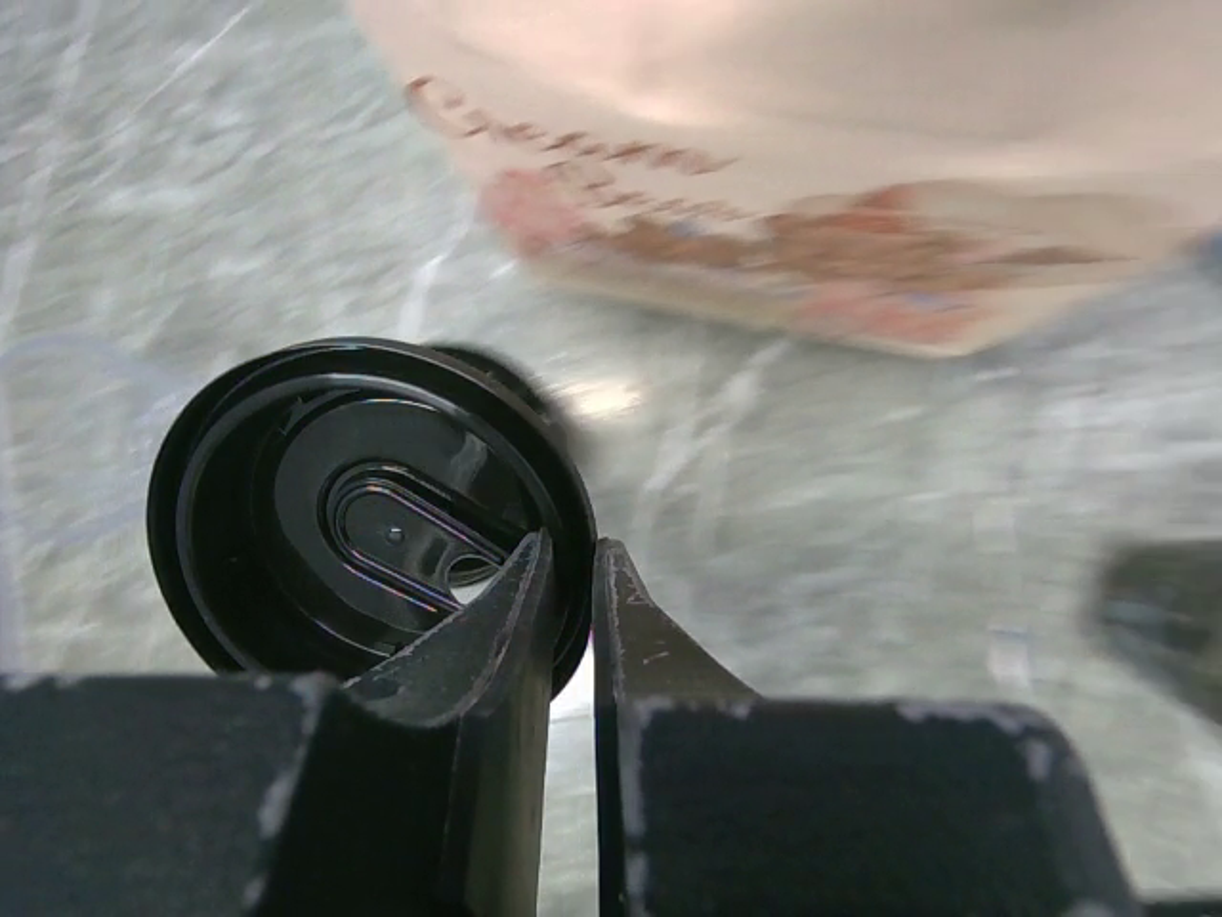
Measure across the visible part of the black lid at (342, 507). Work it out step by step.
Actual size ~ 8.6 cm
Opposite edges: (150, 495), (592, 523)
Apparent size = sqrt((592 - 150)**2 + (523 - 495)**2) = 443 px
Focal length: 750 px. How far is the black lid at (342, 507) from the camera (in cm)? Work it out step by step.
Depth = focal length * actual size / apparent size = 750 * 8.6 / 443 = 14.6 cm
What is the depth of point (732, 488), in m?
0.367
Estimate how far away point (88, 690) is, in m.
0.034
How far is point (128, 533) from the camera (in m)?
0.389
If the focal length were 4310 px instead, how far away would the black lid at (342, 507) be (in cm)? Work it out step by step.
Depth = focal length * actual size / apparent size = 4310 * 8.6 / 443 = 83.7 cm
